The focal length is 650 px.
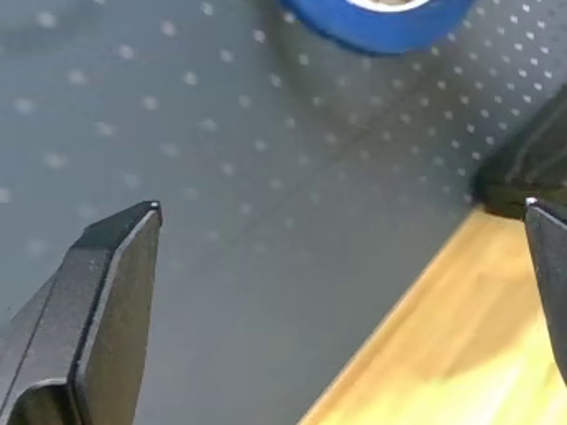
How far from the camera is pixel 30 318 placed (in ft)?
0.298

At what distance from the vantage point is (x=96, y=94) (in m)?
0.280

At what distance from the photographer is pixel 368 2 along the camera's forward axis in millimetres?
355

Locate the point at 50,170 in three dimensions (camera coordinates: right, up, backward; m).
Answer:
(-0.094, 0.017, -0.268)

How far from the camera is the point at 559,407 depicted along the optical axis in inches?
14.19

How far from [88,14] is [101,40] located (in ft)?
0.038

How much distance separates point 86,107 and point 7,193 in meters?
0.048

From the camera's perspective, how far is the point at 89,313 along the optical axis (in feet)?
0.300

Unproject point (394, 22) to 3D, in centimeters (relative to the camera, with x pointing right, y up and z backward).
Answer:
(6.3, 10.9, -36.7)

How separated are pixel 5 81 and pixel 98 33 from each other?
0.148 ft

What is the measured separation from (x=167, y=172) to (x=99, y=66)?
2.25 inches

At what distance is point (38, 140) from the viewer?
0.264 metres

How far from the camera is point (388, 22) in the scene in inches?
14.33

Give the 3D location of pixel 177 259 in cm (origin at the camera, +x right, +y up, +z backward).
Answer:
(-5.1, -2.3, -32.0)

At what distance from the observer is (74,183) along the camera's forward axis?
276 mm

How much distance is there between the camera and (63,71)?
268 millimetres
